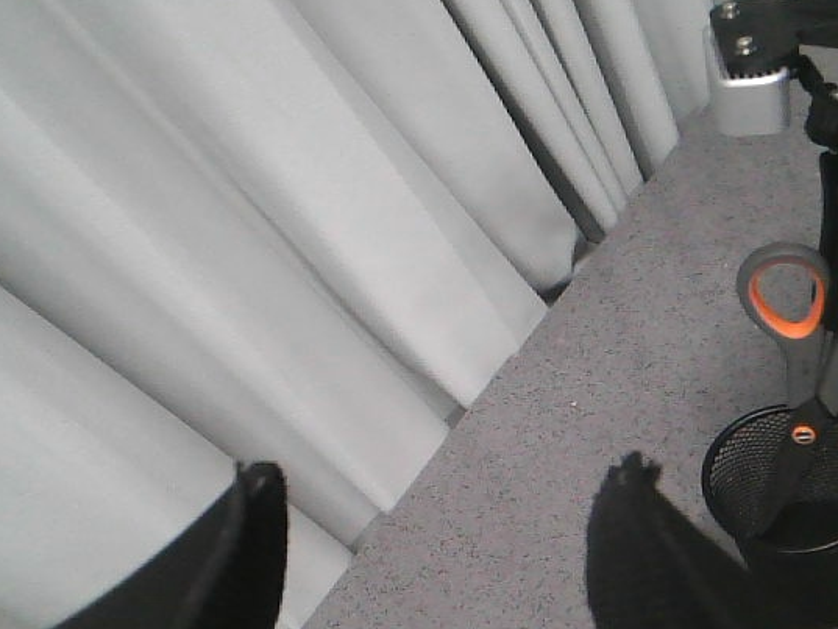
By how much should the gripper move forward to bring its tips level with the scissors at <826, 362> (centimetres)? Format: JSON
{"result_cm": 22.7}
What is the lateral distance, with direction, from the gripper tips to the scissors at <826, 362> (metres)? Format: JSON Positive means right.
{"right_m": 0.182}
